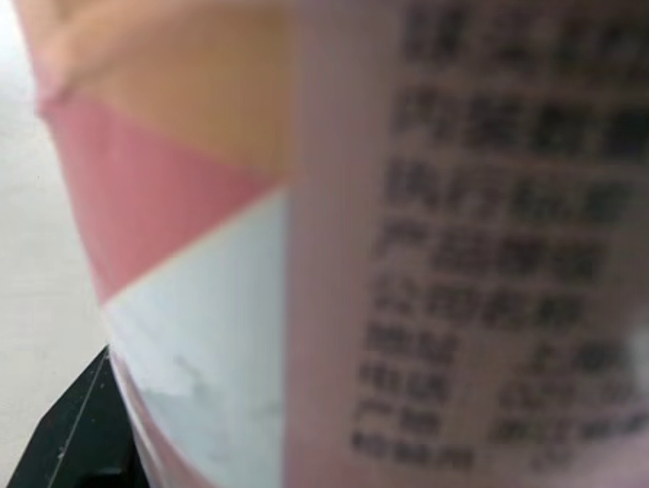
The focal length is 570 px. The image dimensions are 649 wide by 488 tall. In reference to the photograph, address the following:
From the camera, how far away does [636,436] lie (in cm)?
5.1

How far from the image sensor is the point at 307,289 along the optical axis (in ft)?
0.153

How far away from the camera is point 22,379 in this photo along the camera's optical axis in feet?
0.341

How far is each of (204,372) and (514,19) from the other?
0.038 m

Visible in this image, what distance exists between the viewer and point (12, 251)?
129 millimetres

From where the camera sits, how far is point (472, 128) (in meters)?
0.042

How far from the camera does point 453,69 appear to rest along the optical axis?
1.63 inches

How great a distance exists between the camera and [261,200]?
0.046m

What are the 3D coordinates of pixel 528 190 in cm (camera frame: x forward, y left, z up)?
(4.3, -1.5, 0.4)

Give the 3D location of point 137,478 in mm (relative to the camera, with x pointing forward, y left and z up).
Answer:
(64, 21, -26)

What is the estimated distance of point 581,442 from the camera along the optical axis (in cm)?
5.0

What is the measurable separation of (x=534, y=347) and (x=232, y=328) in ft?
0.082

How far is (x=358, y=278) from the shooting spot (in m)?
0.046

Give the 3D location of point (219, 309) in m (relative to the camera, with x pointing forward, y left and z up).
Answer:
(0.049, 0.009, -0.006)

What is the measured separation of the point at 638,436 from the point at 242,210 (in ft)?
0.132

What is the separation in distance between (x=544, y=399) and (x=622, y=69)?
0.026m
